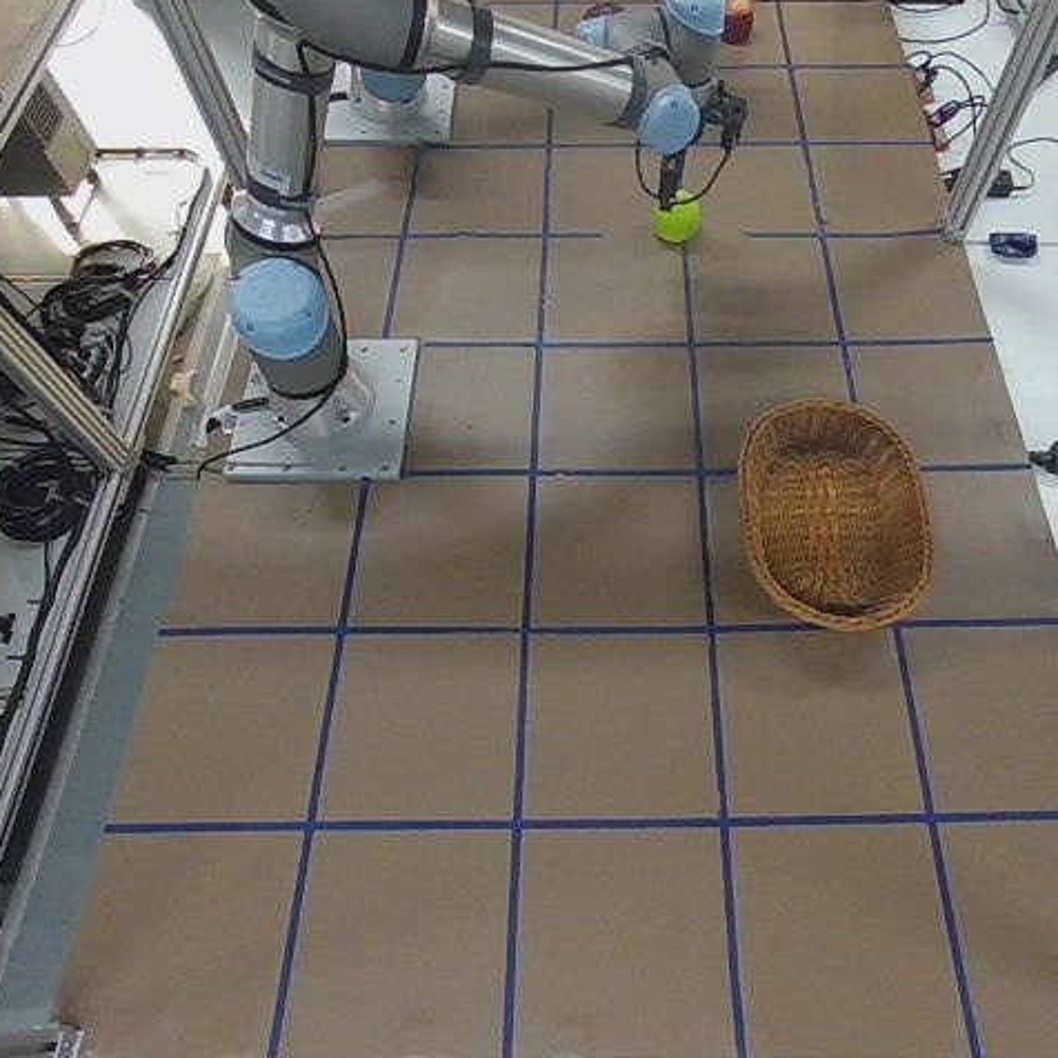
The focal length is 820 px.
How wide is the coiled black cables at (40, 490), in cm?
23.9
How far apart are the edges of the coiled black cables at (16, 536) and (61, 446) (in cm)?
22.4
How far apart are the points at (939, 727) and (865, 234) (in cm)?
85.3
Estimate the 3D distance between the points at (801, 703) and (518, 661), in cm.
35.5
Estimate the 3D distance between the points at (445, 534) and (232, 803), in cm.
41.5
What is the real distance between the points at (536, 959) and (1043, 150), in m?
1.713
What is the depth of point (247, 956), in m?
0.881
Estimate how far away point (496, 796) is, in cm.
96.1
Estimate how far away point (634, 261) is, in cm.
139.2
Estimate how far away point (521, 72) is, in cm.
86.8
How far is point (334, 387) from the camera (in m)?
1.131
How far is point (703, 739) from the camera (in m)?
0.993
